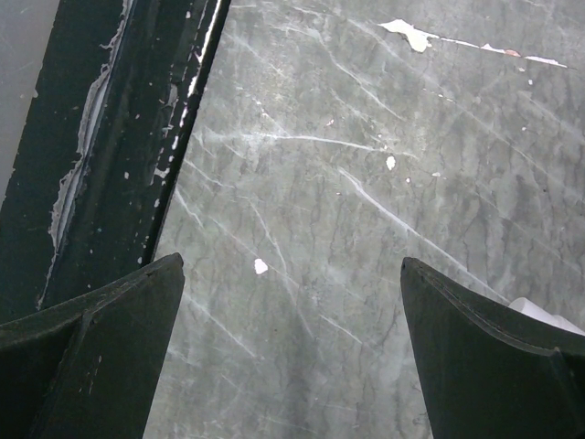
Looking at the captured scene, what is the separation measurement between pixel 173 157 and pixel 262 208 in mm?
72

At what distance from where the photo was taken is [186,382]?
267 mm

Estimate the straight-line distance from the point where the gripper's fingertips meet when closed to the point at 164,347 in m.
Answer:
0.051

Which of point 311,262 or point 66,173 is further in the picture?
point 66,173

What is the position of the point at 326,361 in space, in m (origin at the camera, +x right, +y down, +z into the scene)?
(0.022, 0.090, 0.251)

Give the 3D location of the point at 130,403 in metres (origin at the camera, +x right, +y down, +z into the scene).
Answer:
(-0.044, 0.050, 0.107)

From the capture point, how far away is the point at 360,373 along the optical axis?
248 millimetres

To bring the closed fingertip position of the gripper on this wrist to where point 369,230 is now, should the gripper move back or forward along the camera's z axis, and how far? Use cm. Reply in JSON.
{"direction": "forward", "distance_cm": 10.0}

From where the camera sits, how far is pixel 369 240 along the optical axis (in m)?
0.249

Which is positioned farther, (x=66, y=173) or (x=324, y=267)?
(x=66, y=173)

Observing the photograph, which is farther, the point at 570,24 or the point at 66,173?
the point at 66,173

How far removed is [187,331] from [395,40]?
0.766 feet

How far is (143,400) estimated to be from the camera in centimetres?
11.6

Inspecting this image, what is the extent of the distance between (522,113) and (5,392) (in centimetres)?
26.9

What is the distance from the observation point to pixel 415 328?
129 millimetres

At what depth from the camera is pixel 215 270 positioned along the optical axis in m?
0.266

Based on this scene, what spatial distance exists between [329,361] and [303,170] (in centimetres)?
12.3

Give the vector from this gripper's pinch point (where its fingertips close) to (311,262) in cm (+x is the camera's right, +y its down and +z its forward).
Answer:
(1.3, 0.9, 10.5)

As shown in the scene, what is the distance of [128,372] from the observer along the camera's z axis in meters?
0.106

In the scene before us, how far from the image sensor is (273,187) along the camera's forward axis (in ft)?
0.855

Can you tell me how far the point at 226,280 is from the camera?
0.264 meters

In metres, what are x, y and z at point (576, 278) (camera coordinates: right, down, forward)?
(0.168, 0.035, 0.228)

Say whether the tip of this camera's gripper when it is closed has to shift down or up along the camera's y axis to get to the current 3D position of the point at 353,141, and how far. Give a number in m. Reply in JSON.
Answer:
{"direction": "up", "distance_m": 0.068}

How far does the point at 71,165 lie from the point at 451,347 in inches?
10.85

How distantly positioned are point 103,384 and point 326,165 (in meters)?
0.189
